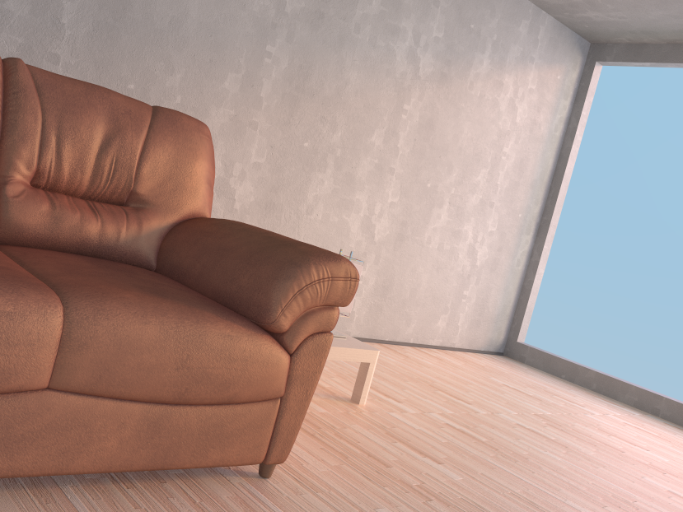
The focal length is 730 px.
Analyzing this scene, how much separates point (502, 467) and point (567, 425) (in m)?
1.17

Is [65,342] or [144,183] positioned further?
[144,183]

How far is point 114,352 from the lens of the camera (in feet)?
5.27

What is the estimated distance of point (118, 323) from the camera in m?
1.61

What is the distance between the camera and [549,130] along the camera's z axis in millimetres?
5441

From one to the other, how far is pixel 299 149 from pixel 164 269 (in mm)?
1833

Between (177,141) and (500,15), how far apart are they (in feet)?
10.2

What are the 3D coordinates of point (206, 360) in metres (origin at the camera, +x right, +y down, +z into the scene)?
(-0.33, 0.25, 1.76)

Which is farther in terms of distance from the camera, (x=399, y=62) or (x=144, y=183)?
(x=399, y=62)

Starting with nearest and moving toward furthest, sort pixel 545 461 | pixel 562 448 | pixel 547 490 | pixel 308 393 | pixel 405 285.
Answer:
1. pixel 308 393
2. pixel 547 490
3. pixel 545 461
4. pixel 562 448
5. pixel 405 285

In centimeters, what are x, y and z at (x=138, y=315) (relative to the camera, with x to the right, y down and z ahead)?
(-46, 14, 166)

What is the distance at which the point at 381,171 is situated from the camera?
4429 millimetres

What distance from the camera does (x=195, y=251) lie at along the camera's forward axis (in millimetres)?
2222

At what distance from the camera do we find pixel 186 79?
3.47m

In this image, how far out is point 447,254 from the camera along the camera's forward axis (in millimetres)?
4999

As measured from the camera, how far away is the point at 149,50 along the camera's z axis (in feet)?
10.9

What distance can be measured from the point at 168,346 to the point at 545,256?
14.4 ft

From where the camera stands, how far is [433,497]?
224 cm

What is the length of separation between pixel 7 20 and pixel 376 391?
224 cm

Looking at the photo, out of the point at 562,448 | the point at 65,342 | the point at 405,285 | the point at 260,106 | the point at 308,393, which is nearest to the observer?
the point at 65,342

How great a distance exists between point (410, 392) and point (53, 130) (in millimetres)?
2132

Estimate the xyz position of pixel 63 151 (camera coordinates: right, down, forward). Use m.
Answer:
(-0.82, -0.31, 2.15)

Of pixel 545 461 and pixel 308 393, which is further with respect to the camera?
pixel 545 461
